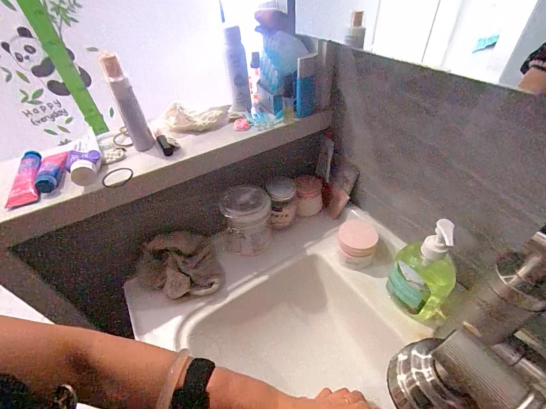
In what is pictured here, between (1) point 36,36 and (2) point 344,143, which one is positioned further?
(1) point 36,36

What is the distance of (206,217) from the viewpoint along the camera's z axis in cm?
49.4

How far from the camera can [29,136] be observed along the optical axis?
1.282 meters

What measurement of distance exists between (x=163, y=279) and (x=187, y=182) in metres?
0.188

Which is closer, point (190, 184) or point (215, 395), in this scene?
point (215, 395)

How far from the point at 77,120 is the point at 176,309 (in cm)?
134.2

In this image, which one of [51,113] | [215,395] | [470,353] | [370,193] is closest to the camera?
[470,353]

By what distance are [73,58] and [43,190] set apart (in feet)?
3.976

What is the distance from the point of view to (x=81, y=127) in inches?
53.56

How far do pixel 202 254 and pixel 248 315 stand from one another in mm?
153

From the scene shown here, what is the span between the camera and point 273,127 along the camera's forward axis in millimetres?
489

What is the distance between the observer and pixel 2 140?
48.08 inches

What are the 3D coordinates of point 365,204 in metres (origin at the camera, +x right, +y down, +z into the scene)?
(0.193, 0.000, 0.556)

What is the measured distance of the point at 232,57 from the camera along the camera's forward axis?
0.483 meters

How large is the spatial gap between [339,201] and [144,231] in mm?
390

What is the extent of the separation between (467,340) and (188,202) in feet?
1.363

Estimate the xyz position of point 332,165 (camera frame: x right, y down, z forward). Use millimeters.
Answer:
(123, -81, 555)

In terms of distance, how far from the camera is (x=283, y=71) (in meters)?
0.479

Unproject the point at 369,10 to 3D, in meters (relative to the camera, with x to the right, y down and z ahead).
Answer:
(0.208, -0.420, 0.578)

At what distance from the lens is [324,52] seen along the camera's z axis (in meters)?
0.450

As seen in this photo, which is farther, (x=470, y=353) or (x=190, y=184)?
(x=190, y=184)

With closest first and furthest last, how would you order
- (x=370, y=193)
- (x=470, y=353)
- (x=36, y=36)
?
1. (x=470, y=353)
2. (x=370, y=193)
3. (x=36, y=36)

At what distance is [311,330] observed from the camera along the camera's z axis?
21.12 inches
